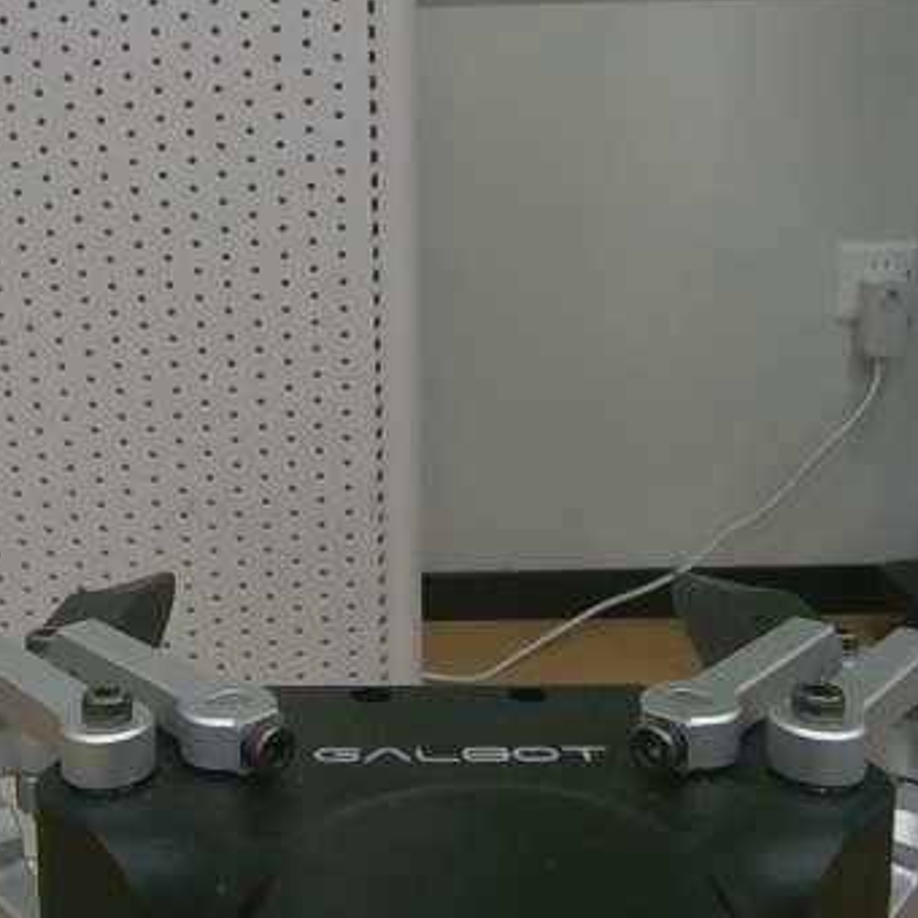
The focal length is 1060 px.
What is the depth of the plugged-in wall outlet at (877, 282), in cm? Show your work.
Physical span ≈ 8.2 cm
Edge pixels: (838, 282), (916, 282)
Span in the image = 916 - 838 = 78 px
Depth = focal length · physical span / span in the image = 1060 · 8.2 / 78 = 111.4 cm
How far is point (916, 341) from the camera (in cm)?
117.1
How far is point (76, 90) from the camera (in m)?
0.60
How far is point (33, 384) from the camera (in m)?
0.64
